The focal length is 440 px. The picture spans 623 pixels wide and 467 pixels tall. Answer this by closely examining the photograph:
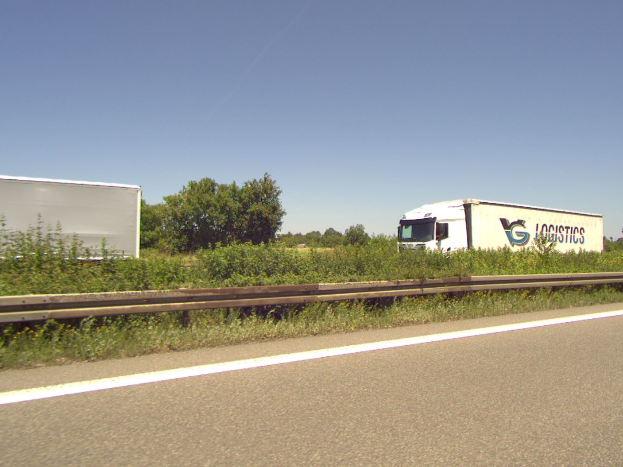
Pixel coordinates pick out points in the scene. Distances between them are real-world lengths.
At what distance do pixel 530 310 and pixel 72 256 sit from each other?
8.98 m

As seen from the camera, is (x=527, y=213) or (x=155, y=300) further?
(x=527, y=213)

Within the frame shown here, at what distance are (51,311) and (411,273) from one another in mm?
6231

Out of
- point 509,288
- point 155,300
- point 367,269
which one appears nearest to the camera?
point 155,300

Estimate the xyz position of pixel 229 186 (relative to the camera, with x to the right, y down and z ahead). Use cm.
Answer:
(-948, -520, 4946)

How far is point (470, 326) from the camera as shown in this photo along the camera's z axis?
7496 mm

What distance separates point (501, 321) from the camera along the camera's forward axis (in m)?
8.04

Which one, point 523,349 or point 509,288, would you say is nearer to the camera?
point 523,349

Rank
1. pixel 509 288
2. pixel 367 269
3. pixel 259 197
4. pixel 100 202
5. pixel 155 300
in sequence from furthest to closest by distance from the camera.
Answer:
1. pixel 259 197
2. pixel 100 202
3. pixel 509 288
4. pixel 367 269
5. pixel 155 300

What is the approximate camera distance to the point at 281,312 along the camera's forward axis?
7.60 m

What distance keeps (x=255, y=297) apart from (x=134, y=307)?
181 centimetres

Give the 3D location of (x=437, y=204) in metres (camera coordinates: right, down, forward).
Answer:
(7.09, -1.57, 25.15)

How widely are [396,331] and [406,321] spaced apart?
36.9 inches

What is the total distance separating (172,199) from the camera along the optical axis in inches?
725

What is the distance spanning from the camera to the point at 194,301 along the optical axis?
624 centimetres

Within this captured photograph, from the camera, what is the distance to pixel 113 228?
1701 cm

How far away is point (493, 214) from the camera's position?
24.2 m

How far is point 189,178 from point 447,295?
43809 millimetres

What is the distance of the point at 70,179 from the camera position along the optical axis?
639 inches

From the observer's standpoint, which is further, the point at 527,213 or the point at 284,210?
the point at 284,210

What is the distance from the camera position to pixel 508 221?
81.6ft

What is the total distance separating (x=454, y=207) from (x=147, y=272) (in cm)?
1878

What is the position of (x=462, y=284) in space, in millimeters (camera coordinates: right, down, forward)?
(3223, 1048, 9526)
